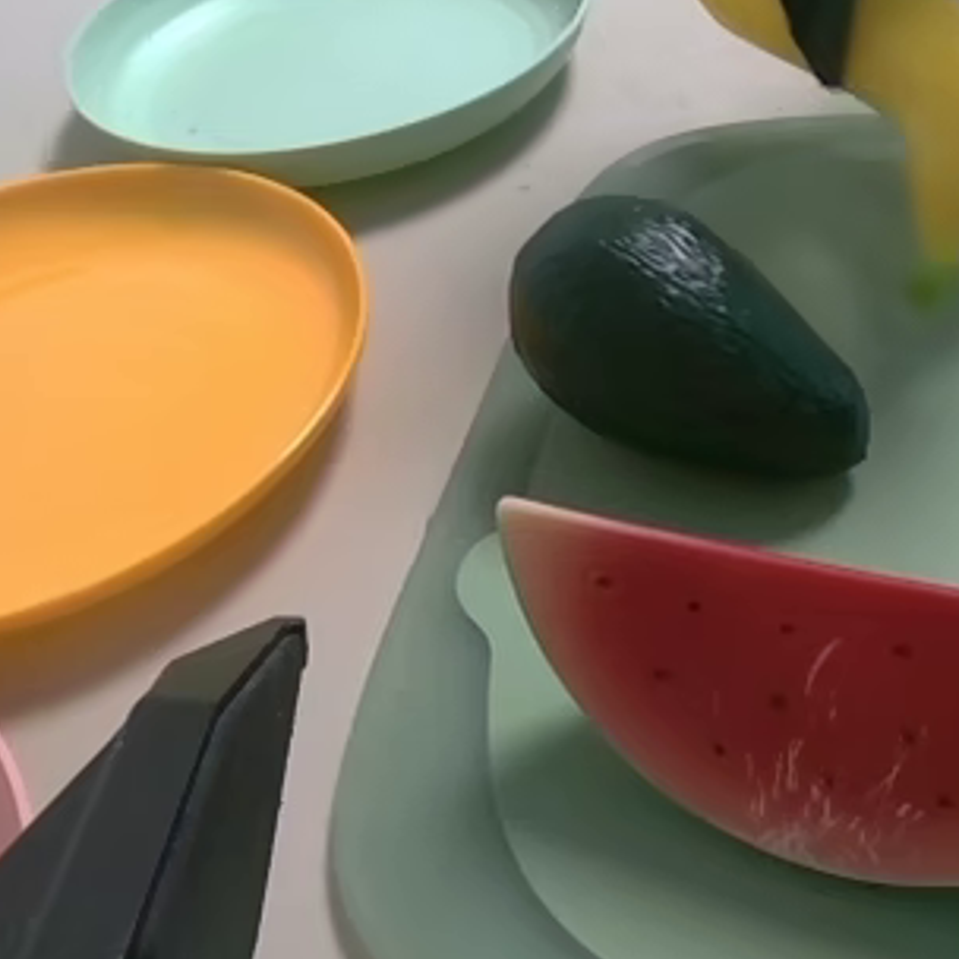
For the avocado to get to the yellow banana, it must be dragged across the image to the right.
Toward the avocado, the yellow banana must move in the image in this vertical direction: down.
